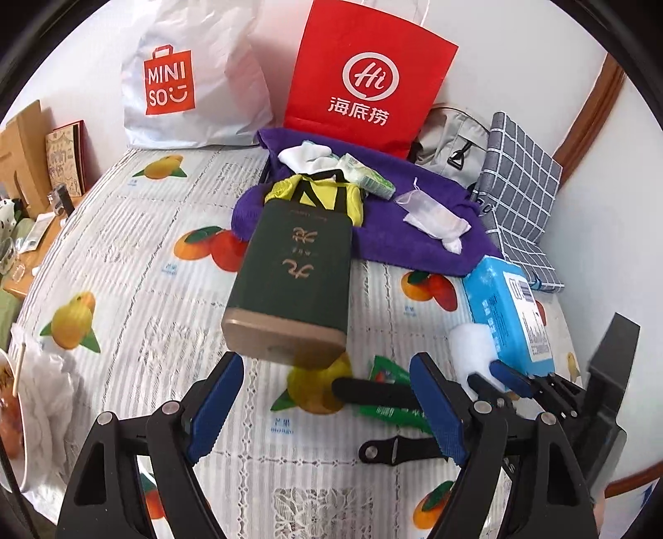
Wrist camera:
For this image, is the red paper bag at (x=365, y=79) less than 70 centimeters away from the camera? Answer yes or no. Yes
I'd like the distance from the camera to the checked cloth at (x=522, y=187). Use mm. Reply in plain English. The range from the camera to the checked cloth at (x=522, y=187) is 357 millimeters.
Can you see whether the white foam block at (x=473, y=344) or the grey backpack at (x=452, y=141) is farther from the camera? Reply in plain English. Between the white foam block at (x=473, y=344) and the grey backpack at (x=452, y=141), the object deeper in the scene is the grey backpack.
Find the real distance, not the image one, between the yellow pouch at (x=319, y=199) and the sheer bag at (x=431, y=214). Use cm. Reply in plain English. The actual distance between the yellow pouch at (x=319, y=199) and the sheer bag at (x=431, y=214) is close to 17.7 centimeters.
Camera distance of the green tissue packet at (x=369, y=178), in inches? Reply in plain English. The green tissue packet at (x=369, y=178) lies at roughly 11.5 inches from the camera.
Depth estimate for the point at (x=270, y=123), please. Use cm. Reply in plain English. From the lens, the point at (x=270, y=123) is about 35.6 centimeters away.
